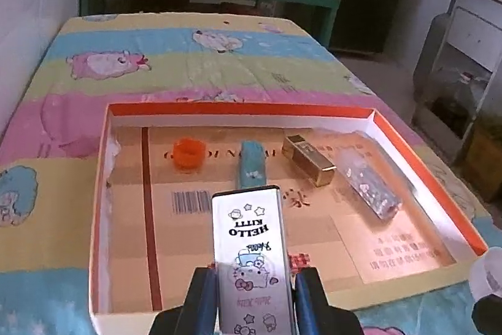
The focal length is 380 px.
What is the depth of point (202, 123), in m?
0.378
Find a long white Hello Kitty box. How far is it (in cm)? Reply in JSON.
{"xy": [253, 244], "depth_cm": 12.5}
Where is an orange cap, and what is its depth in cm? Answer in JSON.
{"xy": [187, 153], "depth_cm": 34.6}
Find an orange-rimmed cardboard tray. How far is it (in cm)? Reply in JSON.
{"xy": [420, 212], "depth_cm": 34.0}
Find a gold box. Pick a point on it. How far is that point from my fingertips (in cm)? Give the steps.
Where the fingertips would meet: pixel (257, 278), depth ≈ 13.1 cm
Gold box: pixel (310, 159), depth ≈ 34.1 cm
Forward = object depth − fingertip depth = 34.1 − 13.1 = 21.0 cm
Right of the fingertips ≈ 4.8 cm
Down from the fingertips ≈ -5.4 cm
Total distance = √(forward² + right² + down²) = √(21.0² + 4.8² + (-5.4)²) = 22.2 cm
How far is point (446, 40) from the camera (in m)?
1.390
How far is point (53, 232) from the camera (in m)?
0.249
